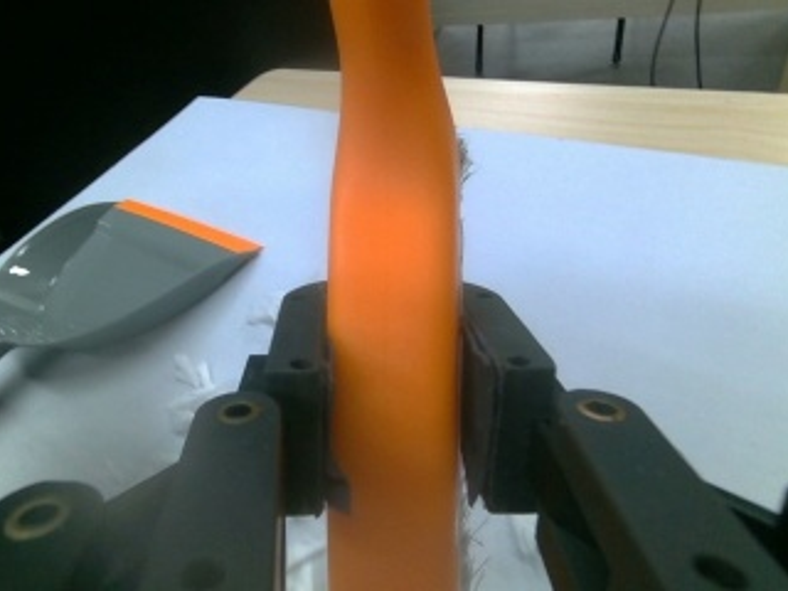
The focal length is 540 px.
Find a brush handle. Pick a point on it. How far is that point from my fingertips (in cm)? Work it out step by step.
Where the fingertips would meet: at (380, 335), depth ~ 11.2 cm
Brush handle: at (397, 321), depth ~ 8.4 cm
Ahead = object depth - fingertip depth = 8.4 - 11.2 = -2.8 cm
Right of the fingertips ~ 0.0 cm
Down from the fingertips ~ -0.4 cm
Total distance = sqrt(ahead**2 + right**2 + down**2) = sqrt((-2.8)**2 + 0.0**2 + (-0.4)**2) = 2.8 cm
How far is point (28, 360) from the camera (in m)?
0.359
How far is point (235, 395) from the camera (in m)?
0.075
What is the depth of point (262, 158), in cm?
45.0
